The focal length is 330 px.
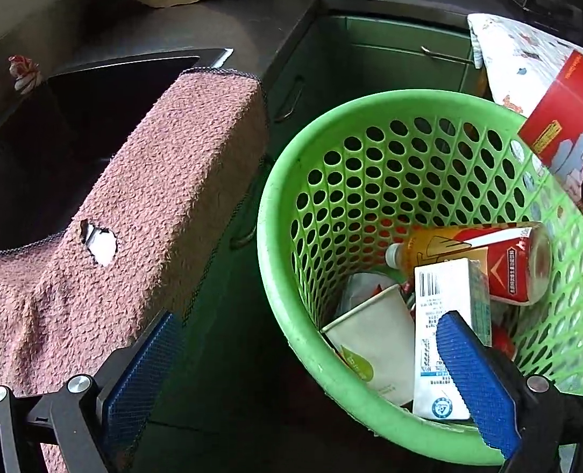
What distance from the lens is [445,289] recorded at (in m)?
0.197

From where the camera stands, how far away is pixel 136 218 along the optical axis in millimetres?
216

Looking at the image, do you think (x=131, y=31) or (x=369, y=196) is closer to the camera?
(x=369, y=196)

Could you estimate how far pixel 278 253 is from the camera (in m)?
0.162

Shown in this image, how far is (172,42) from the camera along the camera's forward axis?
1.334ft

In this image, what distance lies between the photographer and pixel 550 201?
22.4 cm

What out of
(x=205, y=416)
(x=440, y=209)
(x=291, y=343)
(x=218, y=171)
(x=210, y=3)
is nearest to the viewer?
(x=291, y=343)

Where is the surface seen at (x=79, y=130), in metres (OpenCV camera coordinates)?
(-0.388, -0.185, 0.491)

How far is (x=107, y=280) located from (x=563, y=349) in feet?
1.086

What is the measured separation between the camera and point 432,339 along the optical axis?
193 millimetres

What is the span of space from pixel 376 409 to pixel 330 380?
0.023m

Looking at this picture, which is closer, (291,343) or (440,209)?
(291,343)

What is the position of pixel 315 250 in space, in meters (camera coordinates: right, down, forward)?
(0.019, 0.011, 0.270)

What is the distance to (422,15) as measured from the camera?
49.2 cm

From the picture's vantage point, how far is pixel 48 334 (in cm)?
16.6

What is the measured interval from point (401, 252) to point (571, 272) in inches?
6.93

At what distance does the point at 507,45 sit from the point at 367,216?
0.357 meters

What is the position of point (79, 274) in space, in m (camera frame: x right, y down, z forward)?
(-0.144, 0.027, 0.192)

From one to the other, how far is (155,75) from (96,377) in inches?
16.64

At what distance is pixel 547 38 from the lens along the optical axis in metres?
0.386

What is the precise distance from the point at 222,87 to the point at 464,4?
1.939 feet

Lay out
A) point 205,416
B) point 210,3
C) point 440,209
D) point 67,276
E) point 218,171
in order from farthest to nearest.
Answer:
point 210,3
point 440,209
point 205,416
point 218,171
point 67,276

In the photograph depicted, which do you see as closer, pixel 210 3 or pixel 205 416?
pixel 205 416
